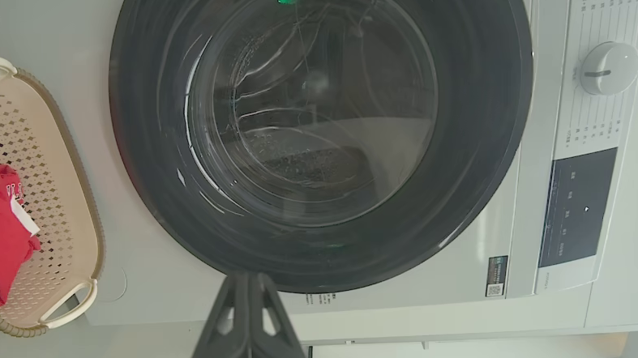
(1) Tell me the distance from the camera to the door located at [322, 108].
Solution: about 537 mm
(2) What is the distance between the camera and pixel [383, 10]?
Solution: about 477 mm
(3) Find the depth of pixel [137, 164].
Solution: about 481 mm
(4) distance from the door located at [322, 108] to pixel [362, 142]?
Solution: about 68 mm
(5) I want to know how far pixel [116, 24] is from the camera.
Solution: about 453 mm
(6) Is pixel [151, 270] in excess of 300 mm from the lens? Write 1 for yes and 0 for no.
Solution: 1
